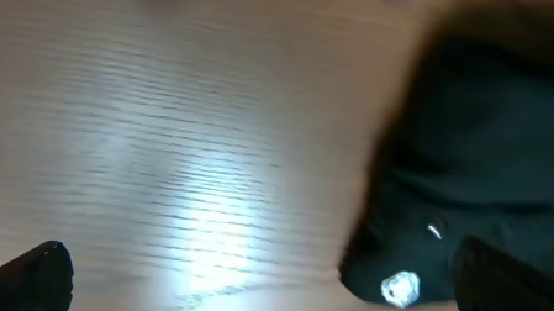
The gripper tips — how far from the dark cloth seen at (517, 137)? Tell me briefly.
148 mm away.
